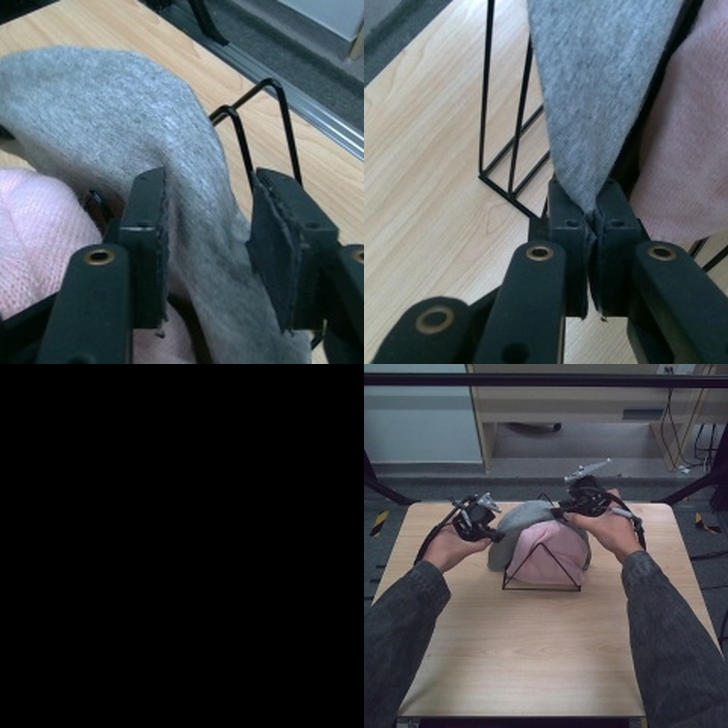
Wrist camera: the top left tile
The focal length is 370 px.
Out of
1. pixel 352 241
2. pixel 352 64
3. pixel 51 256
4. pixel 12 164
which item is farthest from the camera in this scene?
pixel 352 64

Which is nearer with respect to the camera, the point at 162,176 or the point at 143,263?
the point at 143,263

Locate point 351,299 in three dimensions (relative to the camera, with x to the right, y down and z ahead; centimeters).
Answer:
(2.9, 2.0, 6.3)

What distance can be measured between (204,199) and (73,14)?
1.541 feet

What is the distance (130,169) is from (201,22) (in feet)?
4.495

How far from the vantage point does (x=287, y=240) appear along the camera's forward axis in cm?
8.1

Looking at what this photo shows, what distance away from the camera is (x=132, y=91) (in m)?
0.127

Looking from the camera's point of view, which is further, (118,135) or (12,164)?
(12,164)

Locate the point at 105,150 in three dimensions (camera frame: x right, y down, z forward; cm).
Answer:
(-2.9, -1.2, 14.0)

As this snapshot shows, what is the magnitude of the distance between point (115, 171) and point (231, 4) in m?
1.578

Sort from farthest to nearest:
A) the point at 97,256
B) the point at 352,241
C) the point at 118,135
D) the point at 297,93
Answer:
the point at 297,93
the point at 352,241
the point at 118,135
the point at 97,256

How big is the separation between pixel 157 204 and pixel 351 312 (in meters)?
0.043

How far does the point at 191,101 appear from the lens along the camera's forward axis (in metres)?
0.117

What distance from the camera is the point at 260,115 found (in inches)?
15.22

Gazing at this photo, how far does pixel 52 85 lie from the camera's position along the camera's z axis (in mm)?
153

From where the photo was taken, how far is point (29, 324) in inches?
2.46

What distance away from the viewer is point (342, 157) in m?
0.357

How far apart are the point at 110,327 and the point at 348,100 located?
1.321 meters

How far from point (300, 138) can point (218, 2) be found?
4.414 feet

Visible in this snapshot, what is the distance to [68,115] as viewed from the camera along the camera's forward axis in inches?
5.81

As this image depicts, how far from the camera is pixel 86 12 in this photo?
0.482m

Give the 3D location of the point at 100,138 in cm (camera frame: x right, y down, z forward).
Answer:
(-3.2, -1.7, 14.1)
